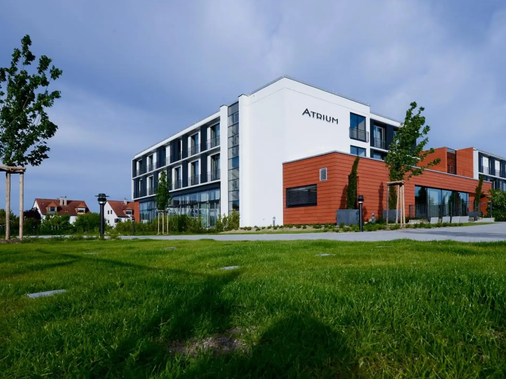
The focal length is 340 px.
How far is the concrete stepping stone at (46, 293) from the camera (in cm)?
313.9
